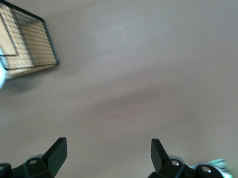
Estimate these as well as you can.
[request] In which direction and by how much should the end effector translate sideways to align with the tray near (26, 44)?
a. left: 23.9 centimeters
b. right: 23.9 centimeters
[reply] a
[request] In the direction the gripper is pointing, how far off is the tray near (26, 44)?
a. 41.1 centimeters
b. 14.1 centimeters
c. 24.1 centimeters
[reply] c
